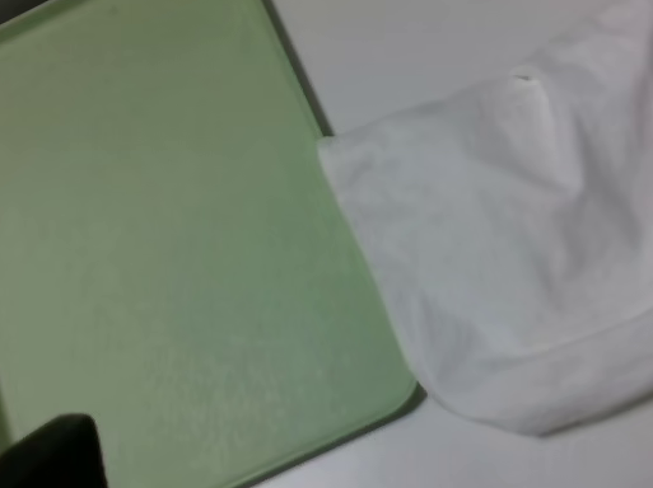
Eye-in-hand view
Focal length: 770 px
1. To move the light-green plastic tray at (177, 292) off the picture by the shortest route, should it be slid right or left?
Left.
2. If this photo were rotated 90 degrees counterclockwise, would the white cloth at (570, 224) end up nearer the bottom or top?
Top.
